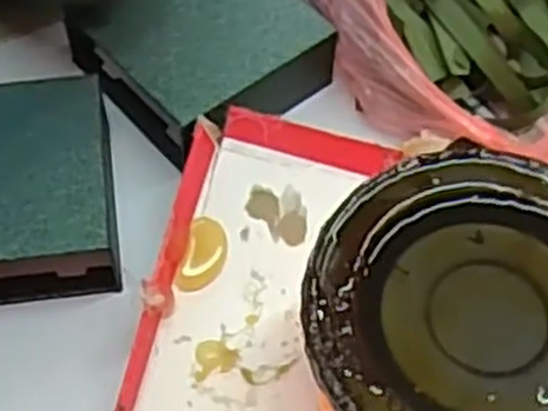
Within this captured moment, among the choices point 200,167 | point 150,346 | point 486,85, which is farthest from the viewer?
point 486,85

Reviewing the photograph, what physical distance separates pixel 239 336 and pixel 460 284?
0.311ft

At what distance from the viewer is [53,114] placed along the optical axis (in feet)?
1.25

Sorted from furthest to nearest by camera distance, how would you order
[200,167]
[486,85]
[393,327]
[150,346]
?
[486,85] → [200,167] → [150,346] → [393,327]

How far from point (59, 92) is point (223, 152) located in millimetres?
74

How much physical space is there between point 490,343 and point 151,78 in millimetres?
188

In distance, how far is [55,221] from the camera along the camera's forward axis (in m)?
0.35

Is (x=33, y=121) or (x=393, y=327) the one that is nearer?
(x=393, y=327)

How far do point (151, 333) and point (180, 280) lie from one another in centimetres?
2.7

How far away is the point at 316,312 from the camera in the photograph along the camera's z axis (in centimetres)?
27.9

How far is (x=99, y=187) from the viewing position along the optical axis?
1.191 ft

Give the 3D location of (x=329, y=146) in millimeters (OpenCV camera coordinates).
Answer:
(24, -25, 389)

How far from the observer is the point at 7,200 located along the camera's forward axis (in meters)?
0.36

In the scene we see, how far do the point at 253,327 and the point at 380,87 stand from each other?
13.2 centimetres

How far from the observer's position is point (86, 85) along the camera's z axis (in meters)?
0.39

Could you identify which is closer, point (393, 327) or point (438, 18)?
point (393, 327)

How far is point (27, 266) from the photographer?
0.37 m

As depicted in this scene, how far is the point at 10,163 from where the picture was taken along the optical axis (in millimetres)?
368

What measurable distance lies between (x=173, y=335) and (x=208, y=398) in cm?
2.8

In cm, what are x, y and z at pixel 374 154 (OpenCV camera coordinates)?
(4.3, -2.2, 38.8)

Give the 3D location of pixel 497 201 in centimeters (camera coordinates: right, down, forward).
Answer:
(7.5, -0.1, 30.5)

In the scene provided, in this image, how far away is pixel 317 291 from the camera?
0.928 feet
